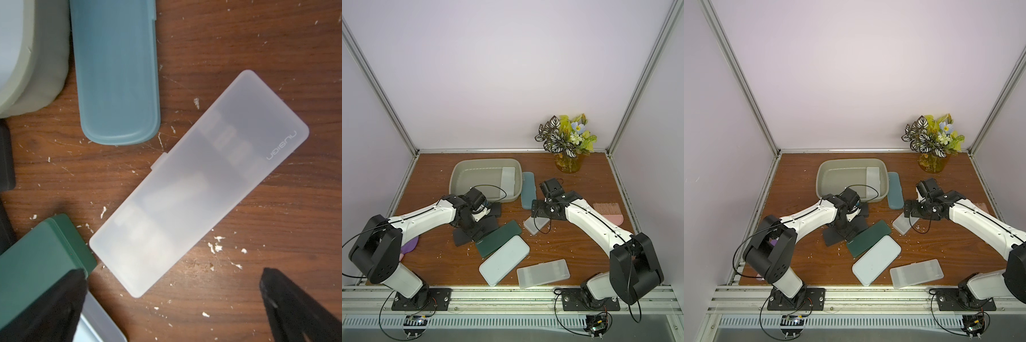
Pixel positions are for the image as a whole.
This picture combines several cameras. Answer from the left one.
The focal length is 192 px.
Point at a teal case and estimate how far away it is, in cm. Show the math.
Position in the image: (117, 74)
Endpoints: (76, 73), (158, 70)
Span in the image = sqrt((158 - 76)^2 + (73 - 70)^2) = 82 px
Real span ≈ 7.7 cm
Distance from the camera = focal length * real span / span in the image = 192 * 7.7 / 82 = 18.0 cm
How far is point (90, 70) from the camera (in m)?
0.177
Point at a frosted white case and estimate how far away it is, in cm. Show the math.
Position in the image: (200, 180)
Endpoints: (106, 266), (280, 99)
Span in the image = sqrt((280 - 106)^2 + (266 - 99)^2) = 241 px
Real span ≈ 19.7 cm
Distance from the camera = focal length * real span / span in the image = 192 * 19.7 / 241 = 15.7 cm
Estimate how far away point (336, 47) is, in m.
0.161
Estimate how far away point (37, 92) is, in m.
0.171
